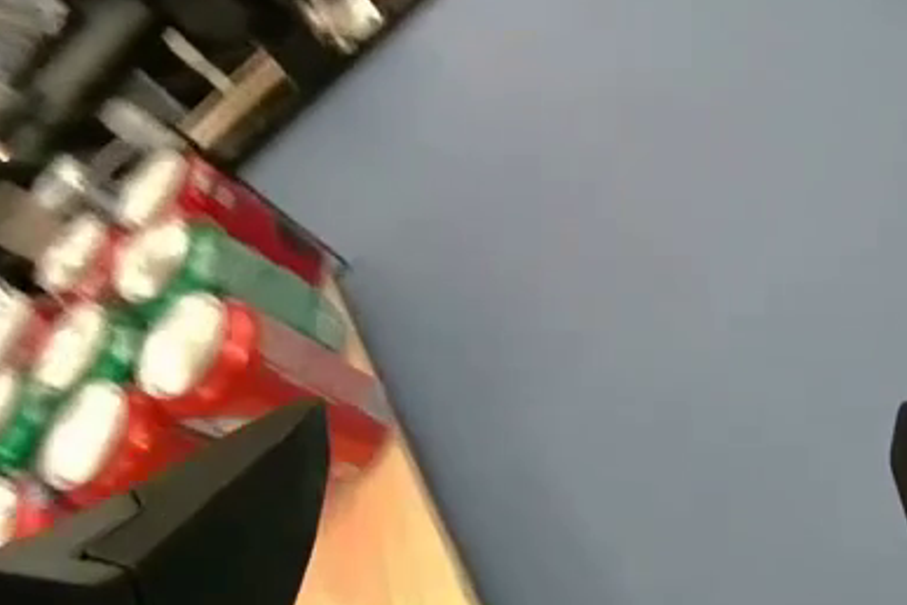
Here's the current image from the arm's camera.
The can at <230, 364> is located 0.29 m from the end effector's fingertips.
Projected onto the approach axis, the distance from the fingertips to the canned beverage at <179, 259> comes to 0.29 m.
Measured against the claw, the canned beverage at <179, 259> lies left.
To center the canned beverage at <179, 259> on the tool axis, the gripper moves 0.21 m left and 0.06 m down.
